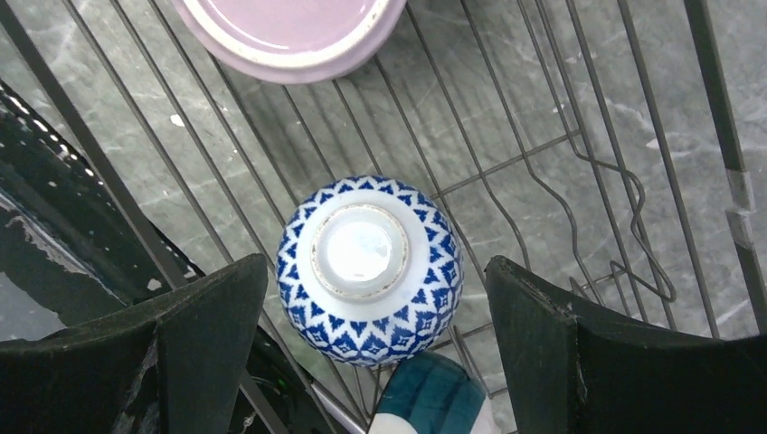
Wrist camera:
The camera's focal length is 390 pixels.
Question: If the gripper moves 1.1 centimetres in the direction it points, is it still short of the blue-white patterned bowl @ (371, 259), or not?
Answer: Yes.

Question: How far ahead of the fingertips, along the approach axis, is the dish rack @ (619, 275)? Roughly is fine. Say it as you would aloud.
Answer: Eight centimetres.

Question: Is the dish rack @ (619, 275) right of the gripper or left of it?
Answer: Right.

